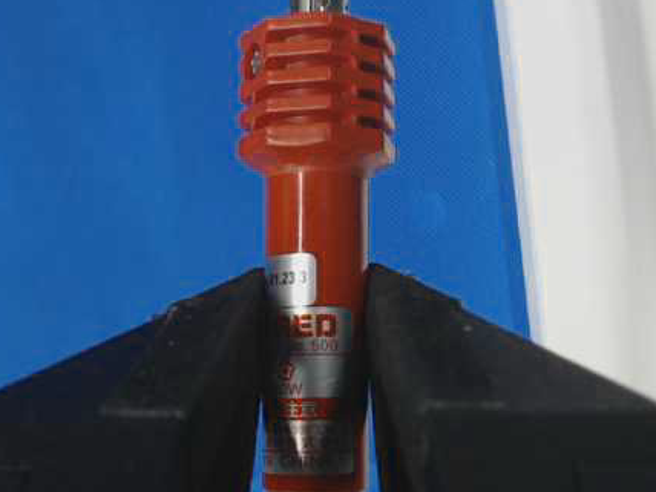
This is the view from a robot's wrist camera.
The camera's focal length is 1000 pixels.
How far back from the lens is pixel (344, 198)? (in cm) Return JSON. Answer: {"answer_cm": 15.4}
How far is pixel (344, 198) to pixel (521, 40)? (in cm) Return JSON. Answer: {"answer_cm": 17.5}
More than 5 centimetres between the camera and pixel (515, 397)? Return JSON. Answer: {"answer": true}
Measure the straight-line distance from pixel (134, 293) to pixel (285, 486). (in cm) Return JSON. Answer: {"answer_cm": 16.9}
